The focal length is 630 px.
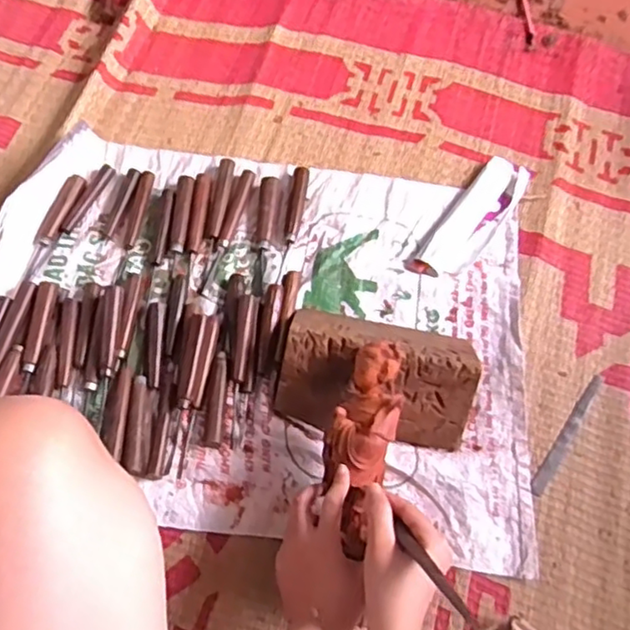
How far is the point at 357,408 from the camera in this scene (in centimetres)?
62.6

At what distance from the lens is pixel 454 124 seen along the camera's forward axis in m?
0.903

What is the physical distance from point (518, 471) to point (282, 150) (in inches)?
19.73

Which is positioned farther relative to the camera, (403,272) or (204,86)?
(204,86)

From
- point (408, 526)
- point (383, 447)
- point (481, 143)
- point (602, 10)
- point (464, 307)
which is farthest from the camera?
point (602, 10)

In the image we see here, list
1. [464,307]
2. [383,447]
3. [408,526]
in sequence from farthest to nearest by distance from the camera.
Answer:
1. [464,307]
2. [383,447]
3. [408,526]

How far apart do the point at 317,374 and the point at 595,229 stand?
421 millimetres

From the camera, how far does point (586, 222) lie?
0.845 m

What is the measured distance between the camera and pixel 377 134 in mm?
889

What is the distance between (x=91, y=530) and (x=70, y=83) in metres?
0.737

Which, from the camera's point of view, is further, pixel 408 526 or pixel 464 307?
pixel 464 307

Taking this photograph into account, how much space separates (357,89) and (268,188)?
8.88 inches

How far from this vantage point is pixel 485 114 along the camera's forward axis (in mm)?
913

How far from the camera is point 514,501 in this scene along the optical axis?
2.257 feet

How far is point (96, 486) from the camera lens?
0.362 m

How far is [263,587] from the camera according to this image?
0.642m

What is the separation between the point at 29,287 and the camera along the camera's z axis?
734 millimetres

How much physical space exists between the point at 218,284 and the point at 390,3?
548 millimetres

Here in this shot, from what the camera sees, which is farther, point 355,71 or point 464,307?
point 355,71

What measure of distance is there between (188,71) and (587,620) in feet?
2.794

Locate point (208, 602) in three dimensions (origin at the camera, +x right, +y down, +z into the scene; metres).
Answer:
(-0.109, 0.293, 0.633)

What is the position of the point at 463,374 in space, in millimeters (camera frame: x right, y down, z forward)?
(155, 62, 681)

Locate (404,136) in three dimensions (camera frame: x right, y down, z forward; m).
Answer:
(0.122, -0.247, 0.892)
